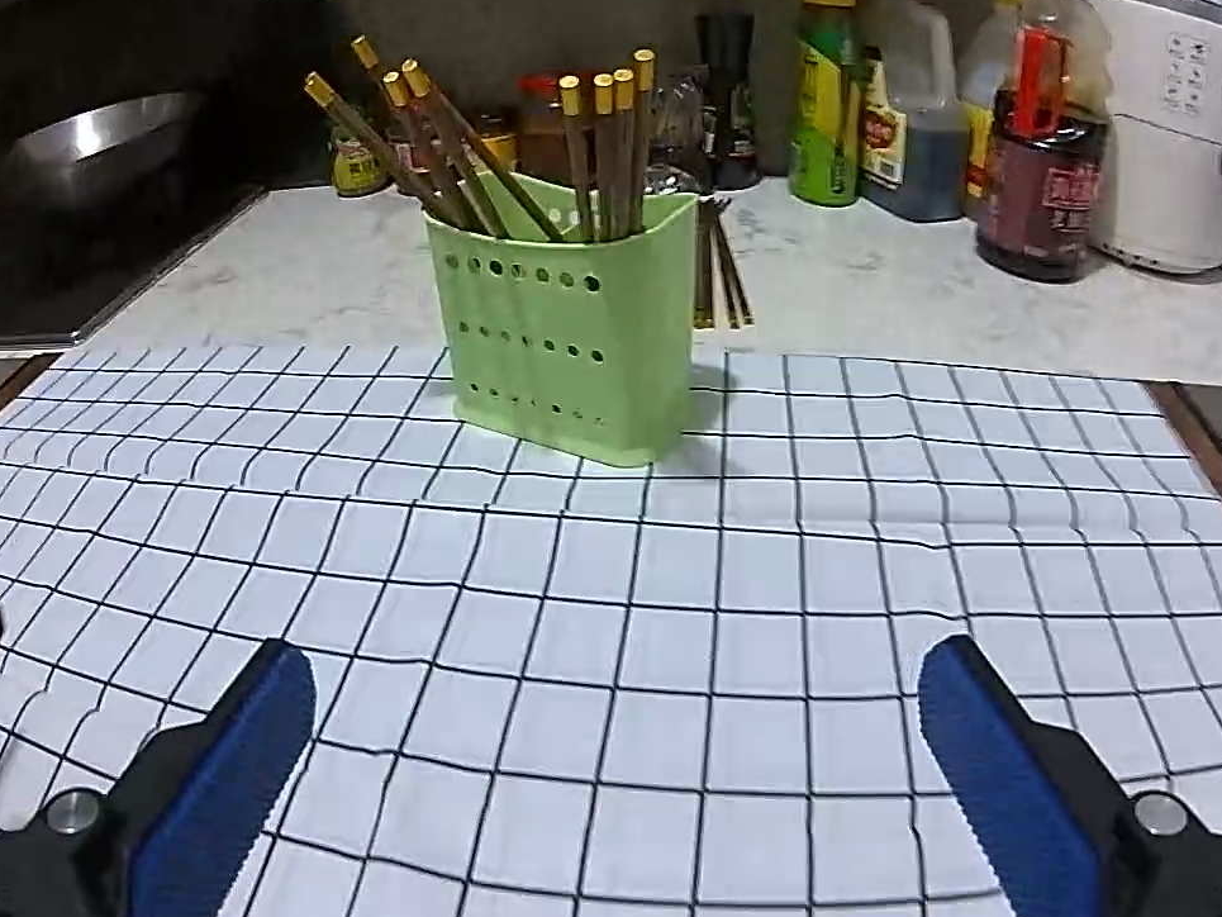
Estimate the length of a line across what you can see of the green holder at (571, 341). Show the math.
Actual size ≈ 14.1 cm
Edges: (442, 315), (690, 323)
Size in the image = sqrt((690 - 442)^2 + (323 - 315)^2) = 248 px
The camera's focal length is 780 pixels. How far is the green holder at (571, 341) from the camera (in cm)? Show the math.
Distance from the camera = focal length * actual size / size in the image = 780 * 14.1 / 248 = 44.3 cm
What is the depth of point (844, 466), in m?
0.42
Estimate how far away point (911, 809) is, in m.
0.25
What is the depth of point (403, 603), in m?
0.35
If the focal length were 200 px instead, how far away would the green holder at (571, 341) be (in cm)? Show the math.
Distance from the camera = focal length * actual size / size in the image = 200 * 14.1 / 248 = 11.4 cm
